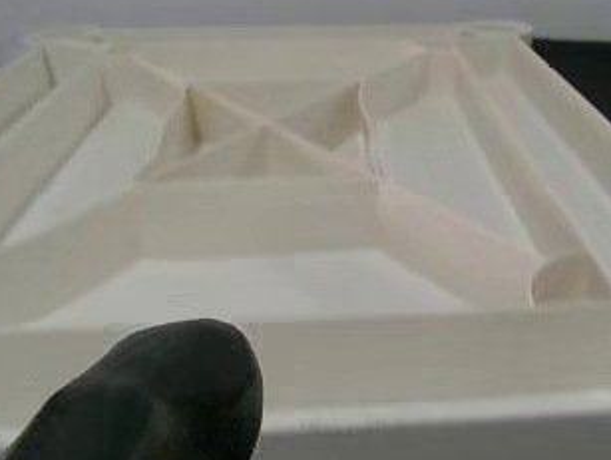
(1) What's the distance to pixel (215, 373) from the camera position in centimeters? Leave out the unit.
Solution: 9.1
(2) What's the distance to pixel (548, 118) from the camera position in centimeters? Leave out the unit.
Solution: 48.9
(3) What's the distance to pixel (343, 146) from the camera position in centimeters? Leave out the unit.
Solution: 47.1
(4) What's the distance to pixel (150, 154) from the camera position in centimeters? Leave out the unit.
Solution: 46.3
